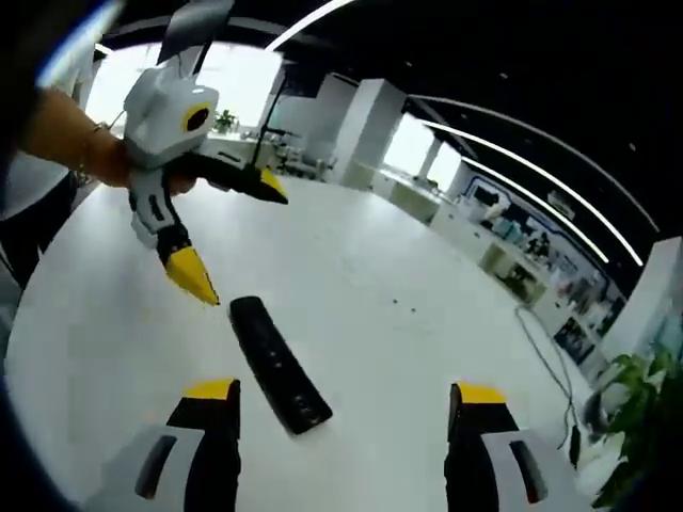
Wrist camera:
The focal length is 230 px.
Quick one: the point at 159,235 nearer the lens than the point at 359,241?
=> Yes
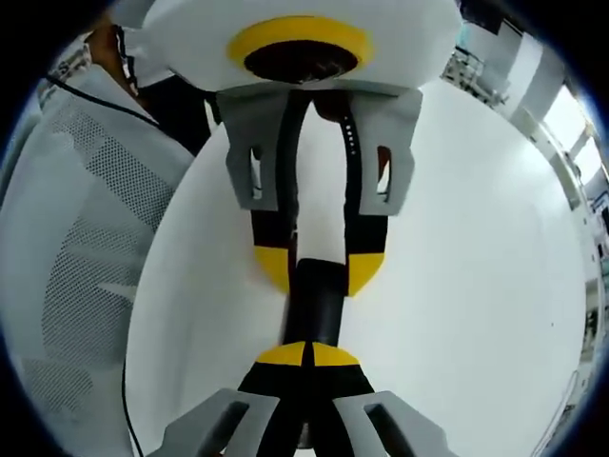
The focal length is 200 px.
Quick one: the point at 223,220 nearer the lens than the point at 222,349?
=> No
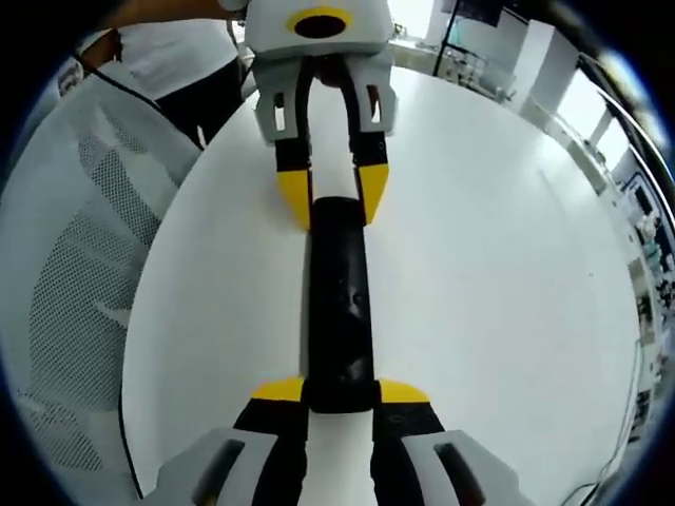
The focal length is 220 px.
Quick one: the point at 406,393 nearer the lens than the point at 156,210?
=> Yes
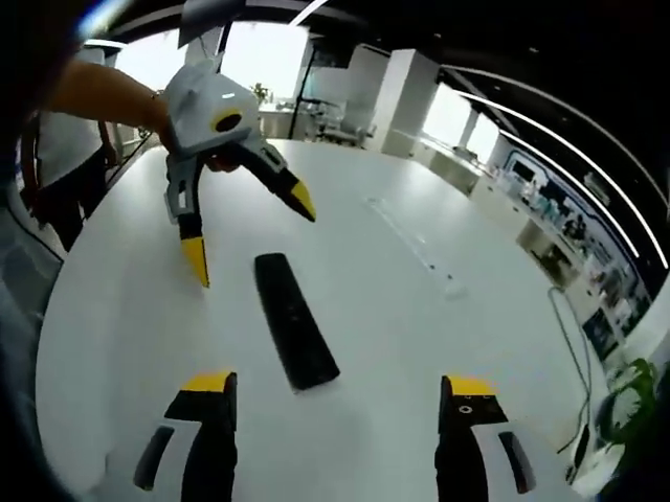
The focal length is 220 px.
Quick one: the point at 320,205 nearer the lens than the point at 454,201?
=> Yes
